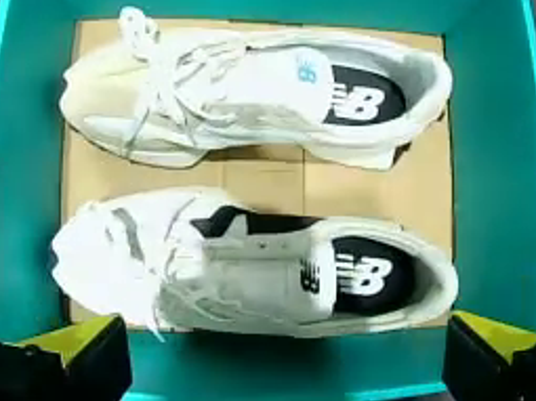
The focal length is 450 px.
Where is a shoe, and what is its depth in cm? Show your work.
Position in the image: (181, 257)
Endpoints: (254, 332), (256, 212)
Span in the image = sqrt((256 - 254)^2 + (332 - 212)^2) = 120 px
Physical span ≈ 8.0 cm
Depth = focal length * physical span / span in the image = 450 * 8.0 / 120 = 30.0 cm
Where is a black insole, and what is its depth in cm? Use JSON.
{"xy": [368, 99], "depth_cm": 34.7}
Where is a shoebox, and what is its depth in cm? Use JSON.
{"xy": [480, 173], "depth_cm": 35.3}
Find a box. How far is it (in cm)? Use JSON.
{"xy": [274, 177], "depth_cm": 37.5}
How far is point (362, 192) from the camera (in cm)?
38.3
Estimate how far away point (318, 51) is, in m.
0.307
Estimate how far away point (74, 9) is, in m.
0.347
